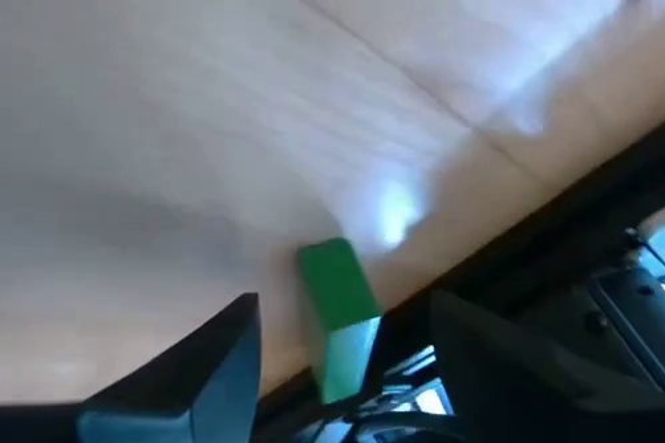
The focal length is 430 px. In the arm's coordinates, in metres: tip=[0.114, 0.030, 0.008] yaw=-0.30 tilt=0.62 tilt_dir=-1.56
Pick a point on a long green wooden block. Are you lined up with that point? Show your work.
Long green wooden block: pixel (336, 318)
Where the gripper would land if lowered vertically: (350, 311)
Error right in the picture ≈ -0.004 m
Error up in the picture ≈ 0.003 m
Picture right, in the arm's axes = (cos(yaw), sin(yaw)) = (cos(-0.30), sin(-0.30)) = (0.955, -0.296)
Picture up, in the arm's axes = (-sin(yaw), cos(yaw)) = (0.296, 0.955)
Move = error right × picture right + error up × picture up = -0.004 × (0.955, -0.296) + 0.003 × (0.296, 0.955) = (-0.003, 0.004) m
Goal = tip + move = (0.114, 0.030) + (-0.003, 0.004) = (0.111, 0.034) m
Length of the move = √((-0.003)² + 0.004²) = 0.005 m
Lined up (within 0.02 m)? 0.005 < 0.02, so yes
